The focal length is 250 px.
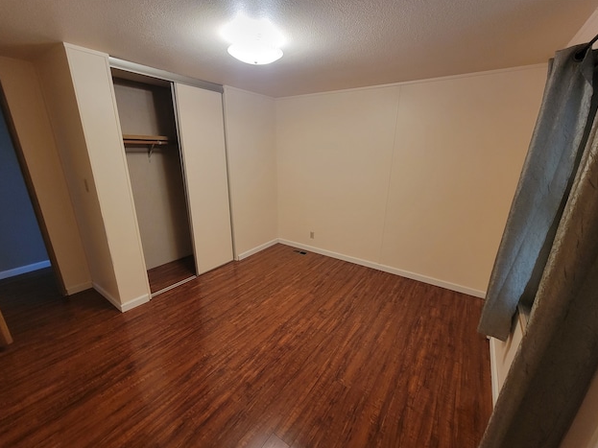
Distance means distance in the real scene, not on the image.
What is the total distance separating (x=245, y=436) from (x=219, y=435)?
0.15 meters

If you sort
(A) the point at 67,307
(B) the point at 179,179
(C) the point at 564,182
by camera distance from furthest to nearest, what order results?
1. (B) the point at 179,179
2. (A) the point at 67,307
3. (C) the point at 564,182

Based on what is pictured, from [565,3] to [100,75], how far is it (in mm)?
3009

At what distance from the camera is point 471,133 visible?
2.43 metres

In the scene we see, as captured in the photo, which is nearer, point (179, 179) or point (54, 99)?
point (54, 99)

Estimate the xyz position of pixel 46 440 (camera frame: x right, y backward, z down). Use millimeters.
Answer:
(-1368, -1323, 1176)

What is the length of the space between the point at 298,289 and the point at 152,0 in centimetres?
256

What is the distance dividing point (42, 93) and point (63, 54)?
746 mm

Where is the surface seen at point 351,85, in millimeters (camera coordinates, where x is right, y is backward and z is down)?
(612, -2863, -1605)

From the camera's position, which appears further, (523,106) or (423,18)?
(523,106)

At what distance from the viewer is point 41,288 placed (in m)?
2.78

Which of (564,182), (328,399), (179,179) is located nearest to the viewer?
(564,182)

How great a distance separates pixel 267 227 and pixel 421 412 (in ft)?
9.80

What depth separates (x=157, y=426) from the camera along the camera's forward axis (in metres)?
1.40

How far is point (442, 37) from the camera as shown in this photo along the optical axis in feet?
5.34

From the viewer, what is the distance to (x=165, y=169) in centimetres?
319

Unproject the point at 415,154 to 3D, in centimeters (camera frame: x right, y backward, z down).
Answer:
(130, -276, -77)

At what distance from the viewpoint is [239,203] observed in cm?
341

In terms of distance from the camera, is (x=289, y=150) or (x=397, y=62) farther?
(x=289, y=150)

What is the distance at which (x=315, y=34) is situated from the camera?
5.21 feet

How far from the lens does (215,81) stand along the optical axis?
108 inches

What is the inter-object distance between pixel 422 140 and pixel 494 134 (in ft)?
2.03

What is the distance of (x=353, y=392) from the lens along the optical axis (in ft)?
5.31
